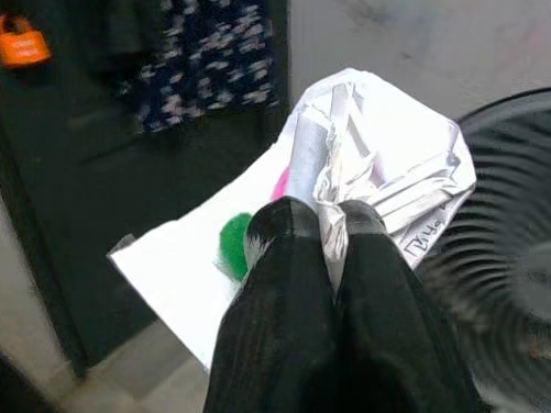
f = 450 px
How far is the point at column 208, row 42 from where the picture was taken?

Looks like 38 inches.

Quick one: depth of the wrapper at pixel column 371, row 174?

Its depth is about 5 inches.

Between the point at column 332, row 259 and the point at column 429, row 175, which is at greater depth?

The point at column 429, row 175 is the more distant one.

Is the point at column 511, row 112 more than 30 inches from where the picture was taken? Return a boolean.

False

Say the depth of the point at column 257, row 285.

I'd say 3 inches.

